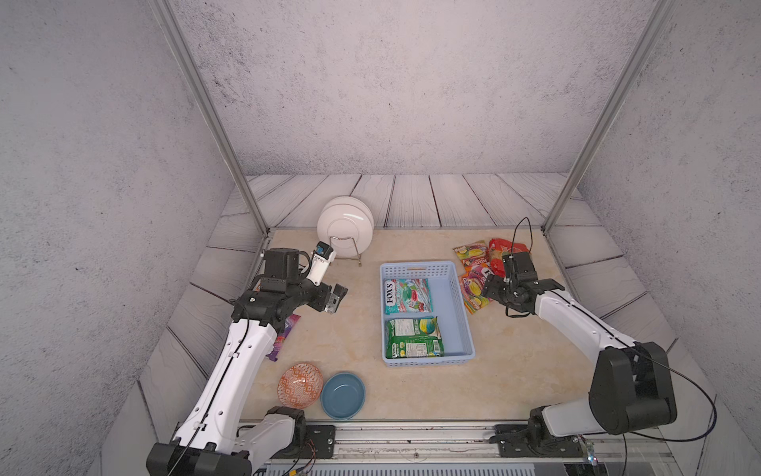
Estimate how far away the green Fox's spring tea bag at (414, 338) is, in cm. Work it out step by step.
Actual size ≈ 11.7 cm
Edge pixels: (413, 318), (415, 358)
Apparent size = sqrt((415 - 413)^2 + (358 - 318)^2) = 40 px
Focal length ≈ 300 px
Depth = focal length * actual size / apparent size = 300 * 11.7 / 40 = 87.8 cm
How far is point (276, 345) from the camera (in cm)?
89.5
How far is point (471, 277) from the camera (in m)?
1.043
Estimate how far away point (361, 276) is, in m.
1.087
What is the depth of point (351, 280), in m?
1.077
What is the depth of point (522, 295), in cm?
64.1
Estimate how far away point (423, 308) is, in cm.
97.4
